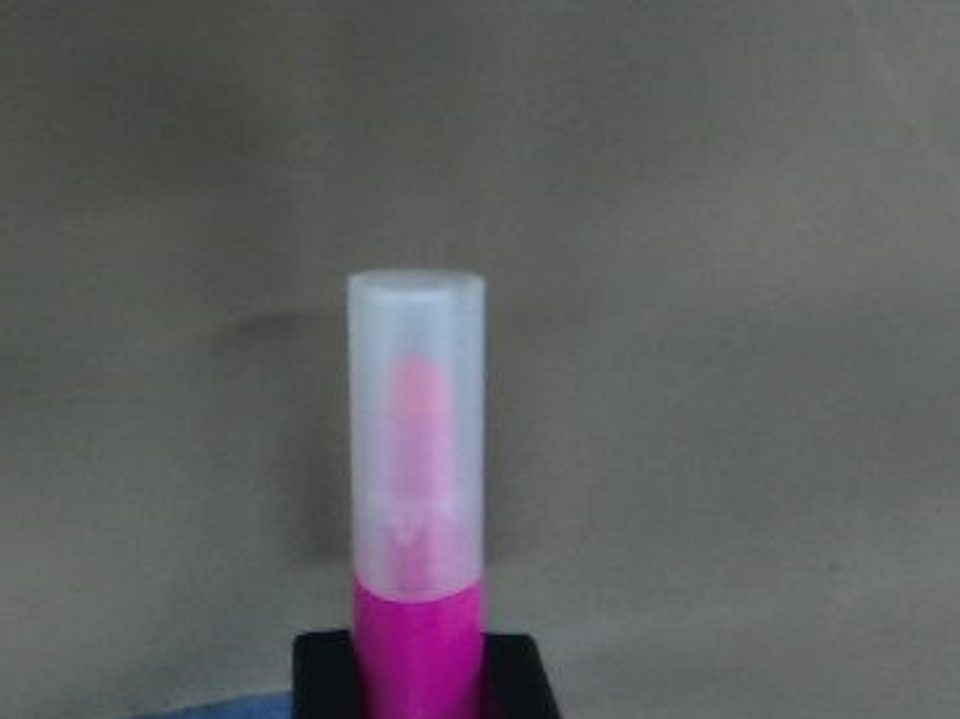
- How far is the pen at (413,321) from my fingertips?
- 5.5 cm, roughly.
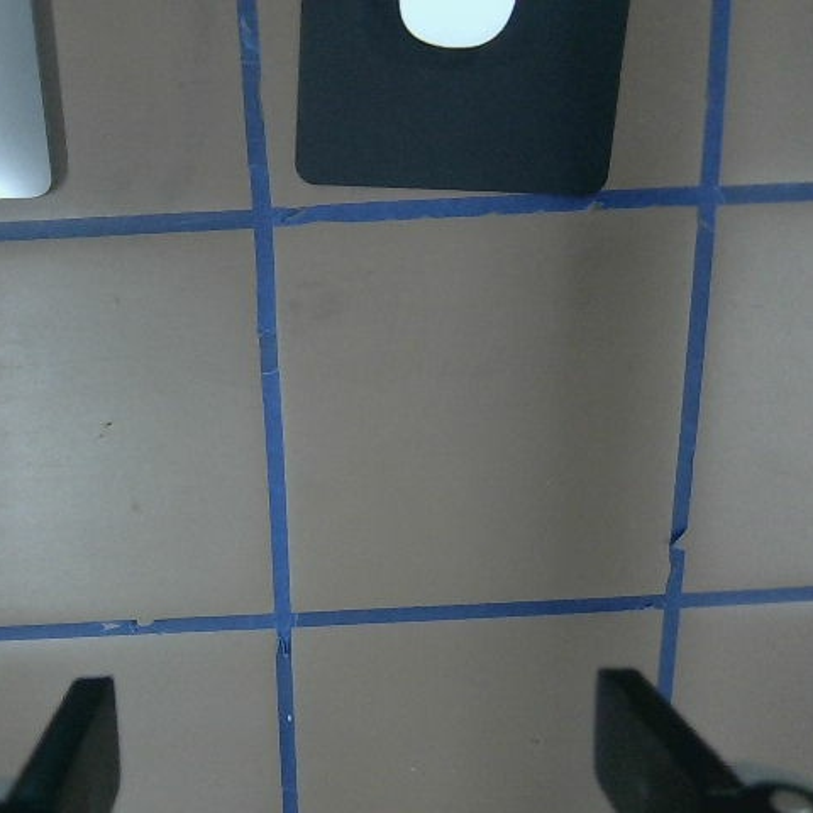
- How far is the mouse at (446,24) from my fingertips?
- 34.0 cm, roughly.
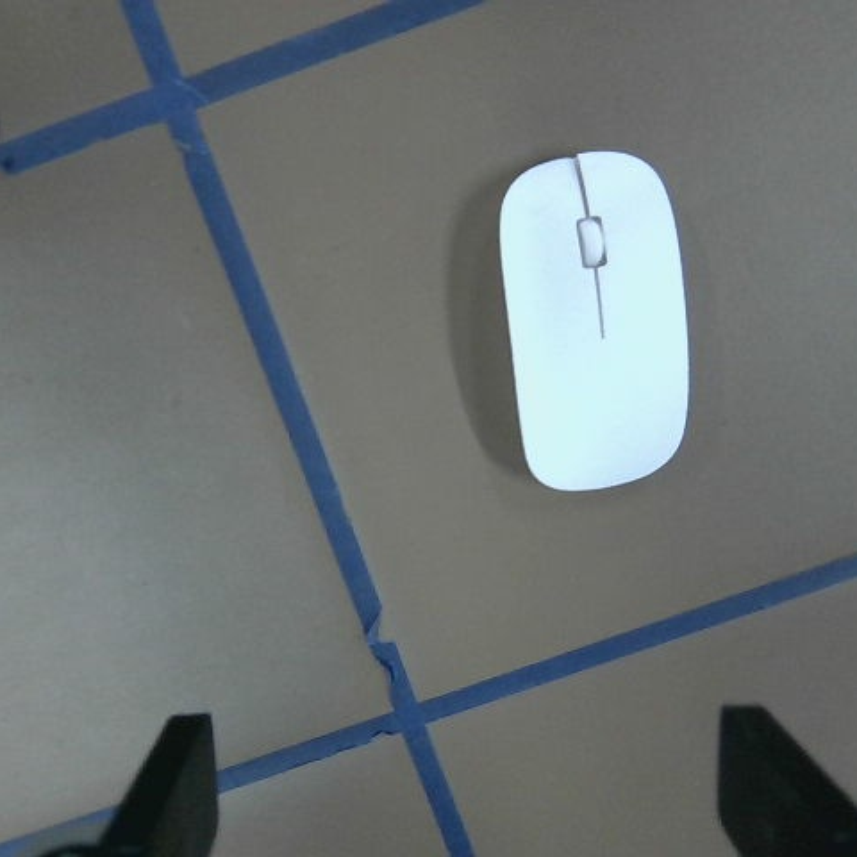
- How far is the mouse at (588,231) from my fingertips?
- 16.4 cm, roughly.
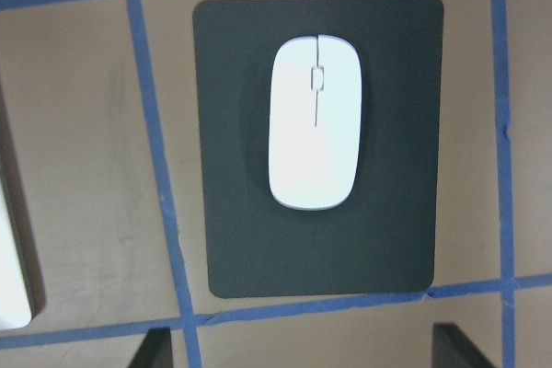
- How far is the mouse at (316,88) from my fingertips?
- 16.4 cm, roughly.
